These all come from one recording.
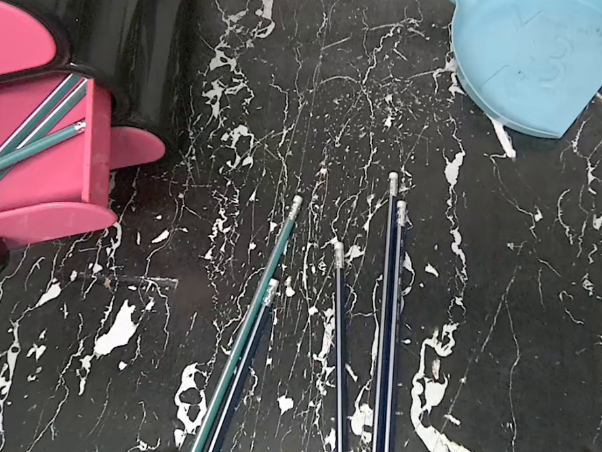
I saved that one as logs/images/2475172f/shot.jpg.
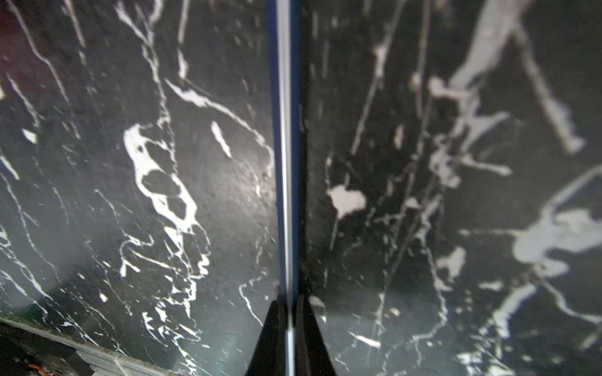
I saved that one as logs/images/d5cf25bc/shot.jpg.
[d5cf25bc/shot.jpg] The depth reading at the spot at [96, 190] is 10 cm.
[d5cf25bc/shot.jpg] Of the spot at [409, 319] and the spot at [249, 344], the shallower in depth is the spot at [409, 319].
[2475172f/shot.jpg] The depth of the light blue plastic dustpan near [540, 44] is 35 cm.
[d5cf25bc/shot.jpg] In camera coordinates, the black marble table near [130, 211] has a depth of 10 cm.
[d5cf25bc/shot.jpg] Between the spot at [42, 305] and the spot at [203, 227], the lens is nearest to the spot at [203, 227].
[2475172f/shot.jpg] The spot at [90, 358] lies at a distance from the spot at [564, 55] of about 44 cm.
